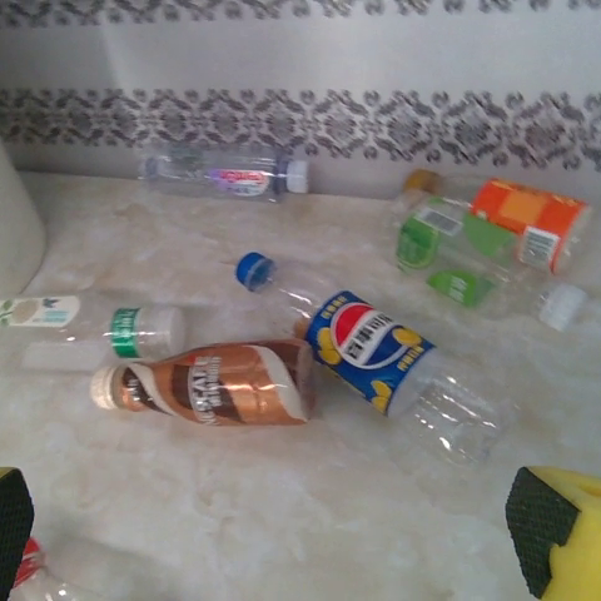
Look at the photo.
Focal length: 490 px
If the picture were gradually cropped from its left side, which of the blue-labelled bottle at x=374, y=351 or the brown coffee bottle at x=212, y=386 would survive longer?
The blue-labelled bottle.

If a detector's box slid from the blue-labelled bottle at x=374, y=351 onto the brown coffee bottle at x=212, y=386 by mistake, did it slide right or left?
Left.

